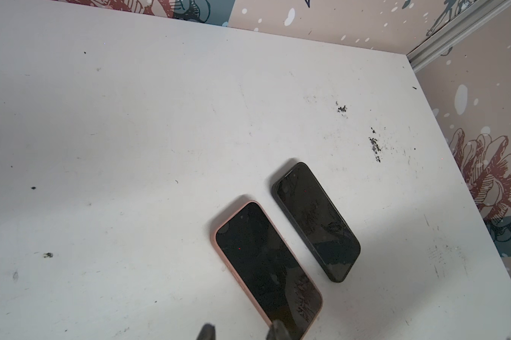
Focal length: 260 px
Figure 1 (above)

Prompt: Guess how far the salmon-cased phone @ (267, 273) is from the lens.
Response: roughly 28.5 cm

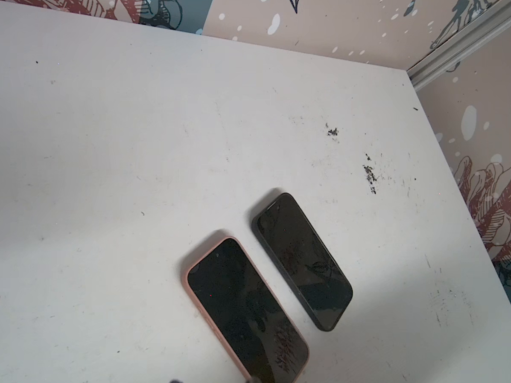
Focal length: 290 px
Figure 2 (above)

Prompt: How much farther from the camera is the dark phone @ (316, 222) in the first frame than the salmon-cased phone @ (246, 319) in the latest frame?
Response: 6.1 cm

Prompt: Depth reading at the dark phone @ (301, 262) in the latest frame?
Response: roughly 33.5 cm

